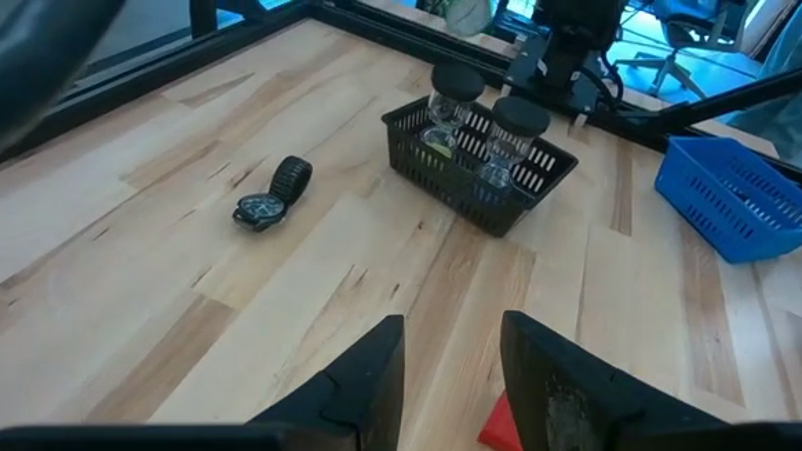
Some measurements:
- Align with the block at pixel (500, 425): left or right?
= right
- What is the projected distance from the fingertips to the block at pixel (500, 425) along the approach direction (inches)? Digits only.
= 4.5
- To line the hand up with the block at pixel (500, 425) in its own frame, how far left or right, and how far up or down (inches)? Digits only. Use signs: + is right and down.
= 1.5, 5.1
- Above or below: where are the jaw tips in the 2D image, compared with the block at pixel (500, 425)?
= above
